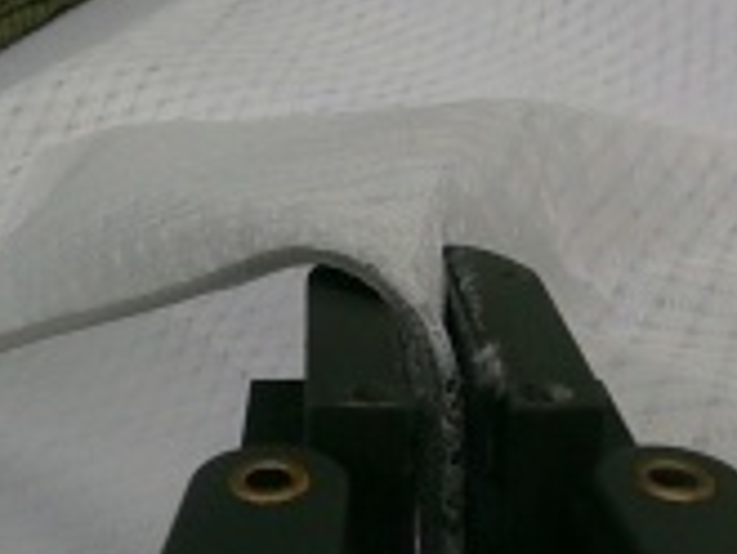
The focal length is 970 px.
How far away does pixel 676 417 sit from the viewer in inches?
6.84

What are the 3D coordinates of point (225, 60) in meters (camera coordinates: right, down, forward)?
(-0.038, -0.058, 0.260)

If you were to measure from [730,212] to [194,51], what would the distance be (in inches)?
5.71

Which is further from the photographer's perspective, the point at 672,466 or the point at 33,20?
the point at 33,20

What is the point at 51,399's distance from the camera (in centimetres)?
19.3

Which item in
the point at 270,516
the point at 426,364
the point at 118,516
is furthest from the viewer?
the point at 118,516

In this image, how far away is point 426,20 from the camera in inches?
10.26

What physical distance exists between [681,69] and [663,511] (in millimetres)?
188

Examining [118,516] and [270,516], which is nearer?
[270,516]

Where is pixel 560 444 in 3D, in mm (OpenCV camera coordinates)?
(16, 14, 79)

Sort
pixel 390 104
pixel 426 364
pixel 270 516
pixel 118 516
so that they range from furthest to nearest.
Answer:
1. pixel 390 104
2. pixel 118 516
3. pixel 426 364
4. pixel 270 516

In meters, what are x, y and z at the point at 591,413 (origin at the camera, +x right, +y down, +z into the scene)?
(0.018, 0.011, 0.079)

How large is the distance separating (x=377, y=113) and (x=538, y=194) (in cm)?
5.4

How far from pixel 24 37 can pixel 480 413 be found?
0.24 m

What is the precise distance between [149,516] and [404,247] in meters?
0.09

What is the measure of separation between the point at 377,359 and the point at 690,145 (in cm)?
14.7

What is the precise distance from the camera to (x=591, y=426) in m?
0.08

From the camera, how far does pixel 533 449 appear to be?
0.258 feet

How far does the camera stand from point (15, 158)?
0.771 ft

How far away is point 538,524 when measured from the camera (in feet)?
0.26

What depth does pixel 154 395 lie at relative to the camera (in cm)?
18.9

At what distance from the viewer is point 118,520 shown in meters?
0.17

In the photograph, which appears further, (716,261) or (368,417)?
(716,261)
